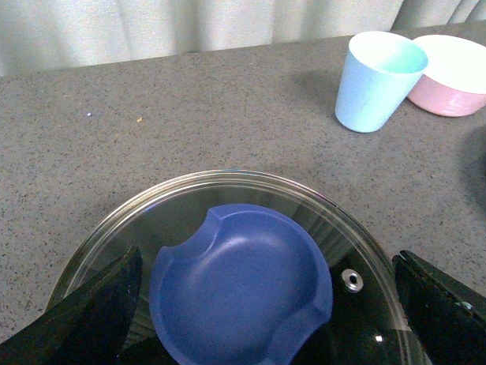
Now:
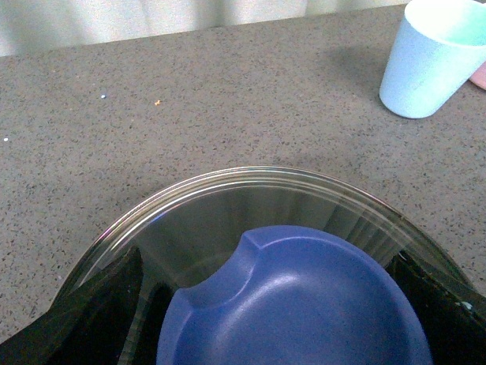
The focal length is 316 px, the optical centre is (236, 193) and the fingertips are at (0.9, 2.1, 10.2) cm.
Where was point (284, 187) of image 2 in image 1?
[249, 187]
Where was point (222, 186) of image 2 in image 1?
[197, 185]
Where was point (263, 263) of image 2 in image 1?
[224, 230]
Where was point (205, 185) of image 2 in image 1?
[182, 185]
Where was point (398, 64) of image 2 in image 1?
[347, 88]
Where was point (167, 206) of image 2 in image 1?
[150, 203]
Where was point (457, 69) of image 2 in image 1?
[394, 93]
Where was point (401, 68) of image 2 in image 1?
[349, 91]
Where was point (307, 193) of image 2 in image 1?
[269, 191]
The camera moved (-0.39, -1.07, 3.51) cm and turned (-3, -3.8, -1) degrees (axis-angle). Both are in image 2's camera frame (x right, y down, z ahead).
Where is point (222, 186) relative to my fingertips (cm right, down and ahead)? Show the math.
Match in image 1: (197, 185)
Lens distortion: small
With the camera's turn undone = (197, 185) rotated by (3, 3.8, 1) degrees = (218, 168)
Parallax in y = 168 - 186 = -18 px
Pixels from centre = 168 - 193 = -25 px
Depth = (focal length * move down - pixels from centre * move ahead) / parallax = (316 * (-1.07) - (-25) * 3.51) / (-18) = (-338.12 - (-87.75)) / (-18) = -250.37 / (-18) = 13.9 cm
Right of the camera = (x - centre x) * depth / focal length = (222 - 236) * 13.9 / 316 = -0.6 cm
Down from the camera = (y - centre y) * depth / focal length = (186 - 193) * 13.9 / 316 = -0.3 cm
Offset = (right, down, depth) - fingertips = (-0.6, -0.3, 13.9) - (0.9, 2.1, 10.2) = (-1.5, -2.4, 3.7) cm
Is that point where the fingertips would close? no
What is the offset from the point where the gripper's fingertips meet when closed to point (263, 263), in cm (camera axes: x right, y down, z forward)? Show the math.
Match in image 1: (224, 230)
Lens distortion: small
With the camera's turn undone = (224, 230) rotated by (3, 3.8, 1) degrees = (244, 213)
Parallax in y = 213 - 263 = -50 px
Pixels from centre = 213 - 193 = 20 px
Depth = (focal length * move down - pixels from centre * move ahead) / parallax = (316 * (-1.07) - 20 * 3.51) / (-50) = (-338.12 - 70.2) / (-50) = -408.32 / (-50) = 8.2 cm
Right of the camera = (x - centre x) * depth / focal length = (263 - 236) * 8.2 / 316 = 0.7 cm
Down from the camera = (y - centre y) * depth / focal length = (263 - 193) * 8.2 / 316 = 1.8 cm
Offset = (right, down, depth) - fingertips = (0.7, 1.8, 8.2) - (0.9, 2.1, 10.2) = (-0.2, -0.3, -2.0) cm
Is that point where the fingertips would close? maybe
